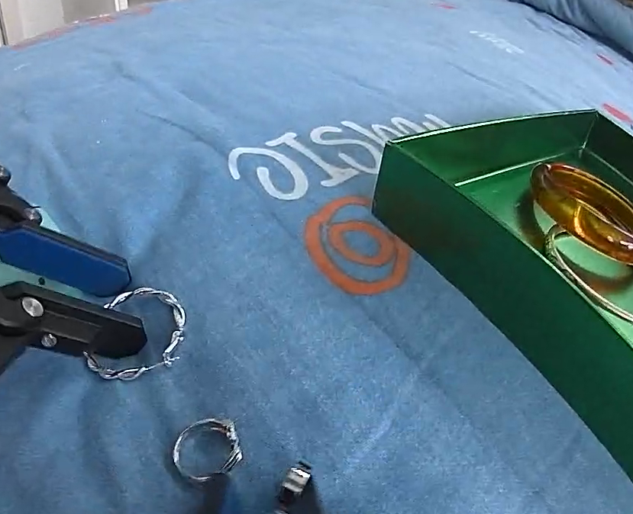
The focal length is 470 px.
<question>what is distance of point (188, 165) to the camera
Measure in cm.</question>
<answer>21.8 cm</answer>
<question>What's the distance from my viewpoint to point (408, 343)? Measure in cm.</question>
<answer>15.0 cm</answer>
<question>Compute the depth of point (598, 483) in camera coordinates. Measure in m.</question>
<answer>0.117 m</answer>
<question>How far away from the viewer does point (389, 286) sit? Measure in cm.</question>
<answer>16.8 cm</answer>
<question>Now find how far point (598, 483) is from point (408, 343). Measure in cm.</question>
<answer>7.9 cm</answer>
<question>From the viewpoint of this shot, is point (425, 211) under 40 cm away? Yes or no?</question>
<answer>Yes</answer>
